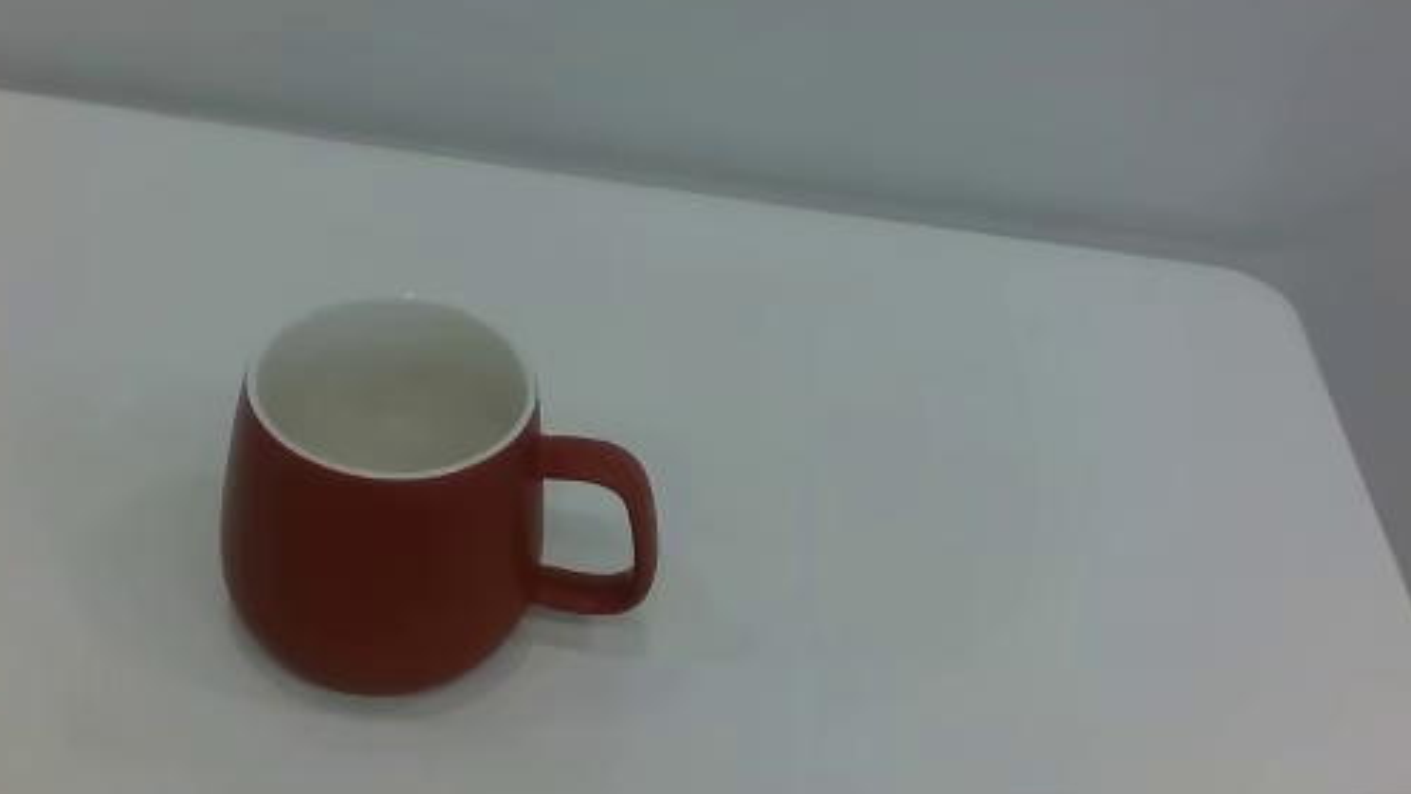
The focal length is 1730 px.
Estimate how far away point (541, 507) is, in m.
0.503
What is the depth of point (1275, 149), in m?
0.704
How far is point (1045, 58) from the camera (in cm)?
68.2
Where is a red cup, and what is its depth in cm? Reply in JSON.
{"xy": [388, 505], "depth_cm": 44.8}
